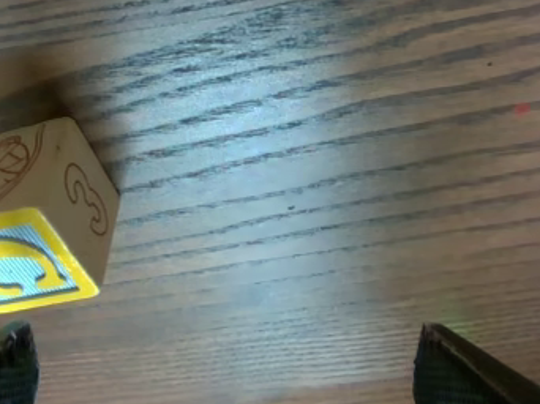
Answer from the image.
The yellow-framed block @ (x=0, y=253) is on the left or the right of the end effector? Pretty sure it's left.
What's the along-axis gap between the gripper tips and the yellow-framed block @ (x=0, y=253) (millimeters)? It's 16 millimeters.
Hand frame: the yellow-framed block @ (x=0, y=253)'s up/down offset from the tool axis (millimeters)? Move 11 millimeters up.
